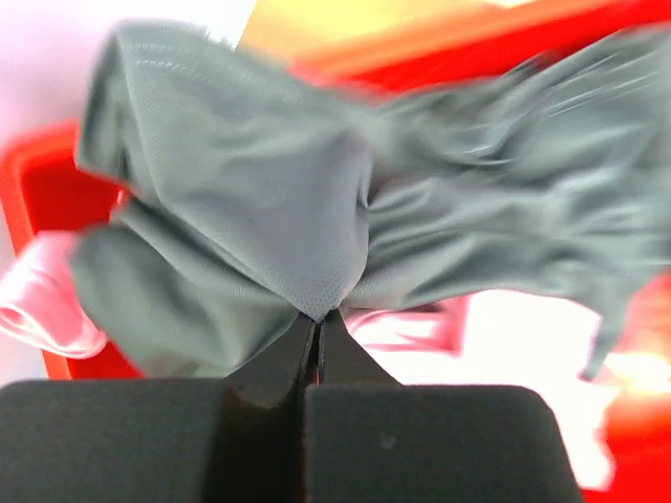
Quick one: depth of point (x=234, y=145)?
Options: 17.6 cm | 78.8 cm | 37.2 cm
17.6 cm
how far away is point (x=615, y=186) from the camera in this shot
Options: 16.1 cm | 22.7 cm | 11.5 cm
22.7 cm
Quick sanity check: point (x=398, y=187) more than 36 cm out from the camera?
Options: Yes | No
No
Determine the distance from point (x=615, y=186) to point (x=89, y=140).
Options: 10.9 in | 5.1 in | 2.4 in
10.9 in
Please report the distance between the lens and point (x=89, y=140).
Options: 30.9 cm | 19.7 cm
19.7 cm
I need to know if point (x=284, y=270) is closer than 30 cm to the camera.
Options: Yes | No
Yes
